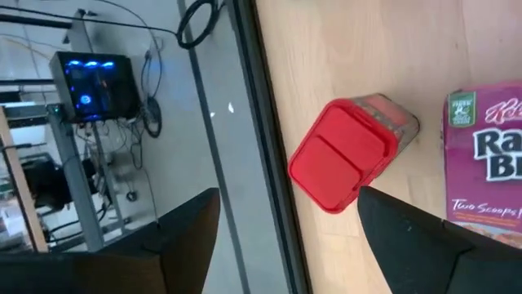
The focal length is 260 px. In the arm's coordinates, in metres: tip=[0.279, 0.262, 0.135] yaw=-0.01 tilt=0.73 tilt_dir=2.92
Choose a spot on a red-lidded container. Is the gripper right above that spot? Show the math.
Red-lidded container: pixel (363, 130)
Going straight down, the gripper lands at: (349, 165)
Error right in the image ≈ 0.007 m
Error up in the image ≈ 0.021 m
Image right, in the arm's axes = (cos(yaw), sin(yaw)) = (cos(-0.01), sin(-0.01)) = (1.000, -0.010)
Image up, in the arm's axes = (-sin(yaw), cos(yaw)) = (0.010, 1.000)
Move = error right × image right + error up × image up = 0.007 × (1.000, -0.010) + 0.021 × (0.010, 1.000) = (0.007, 0.021) m
Target = tip + move = (0.279, 0.262) + (0.007, 0.021) = (0.286, 0.283) m
Length of the move = √(0.007² + 0.021²) = 0.022 m
Lined up (within 0.02 m)? 0.022 ≥ 0.02, so no
